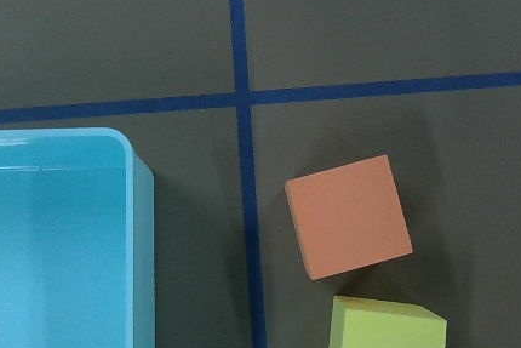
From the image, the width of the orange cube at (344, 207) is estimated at 6.5 cm.
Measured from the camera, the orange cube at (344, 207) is 33.9 cm away.
